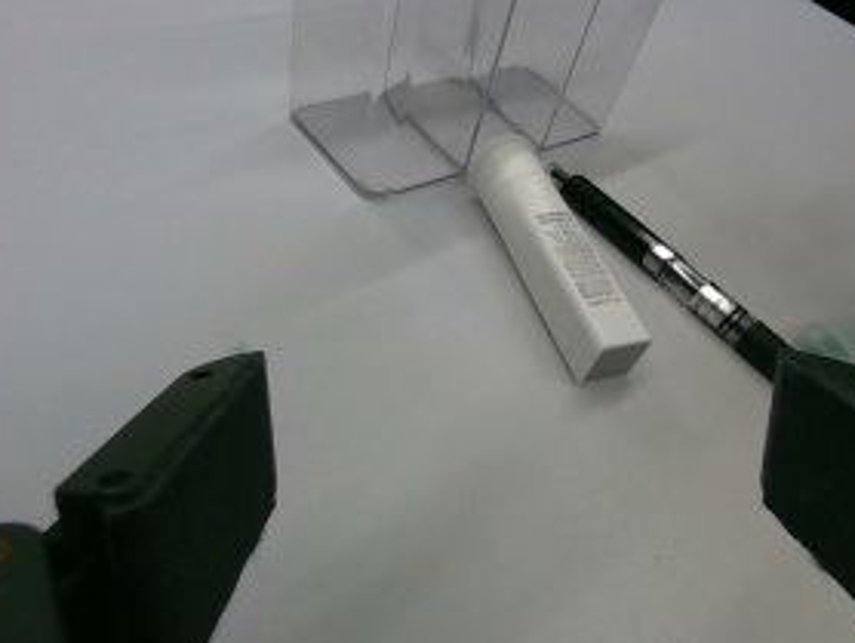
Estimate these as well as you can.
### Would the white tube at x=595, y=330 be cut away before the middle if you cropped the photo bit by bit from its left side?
no

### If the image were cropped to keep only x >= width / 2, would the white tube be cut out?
no

